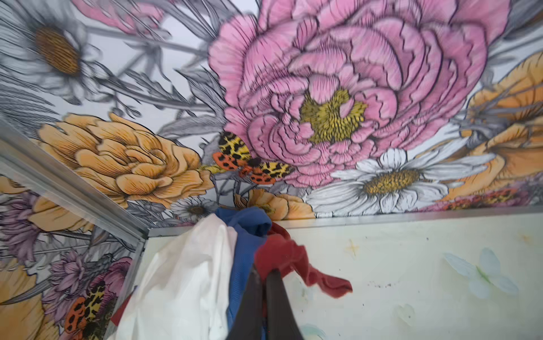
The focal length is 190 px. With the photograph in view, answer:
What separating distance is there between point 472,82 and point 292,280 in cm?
43.6

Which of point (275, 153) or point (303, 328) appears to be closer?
point (275, 153)

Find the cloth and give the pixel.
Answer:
[282, 258]

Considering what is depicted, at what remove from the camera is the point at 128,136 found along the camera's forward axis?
11.97 inches

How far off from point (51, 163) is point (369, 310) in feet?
2.113

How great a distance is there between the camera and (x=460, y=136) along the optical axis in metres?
0.312

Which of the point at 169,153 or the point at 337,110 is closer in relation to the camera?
the point at 337,110

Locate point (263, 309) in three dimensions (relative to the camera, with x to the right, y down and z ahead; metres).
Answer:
(-0.001, 0.050, 0.070)

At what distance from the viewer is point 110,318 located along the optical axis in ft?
1.487

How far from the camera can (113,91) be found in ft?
0.816

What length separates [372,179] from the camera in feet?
1.295

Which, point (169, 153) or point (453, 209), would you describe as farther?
point (453, 209)

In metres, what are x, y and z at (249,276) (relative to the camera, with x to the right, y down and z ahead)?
(-0.007, 0.045, 0.081)

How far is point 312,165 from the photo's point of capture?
360 millimetres

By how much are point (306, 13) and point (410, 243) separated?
0.501 m

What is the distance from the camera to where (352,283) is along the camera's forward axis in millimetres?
409

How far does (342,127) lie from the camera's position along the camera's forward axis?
0.966 feet

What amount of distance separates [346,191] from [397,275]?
19.7 cm
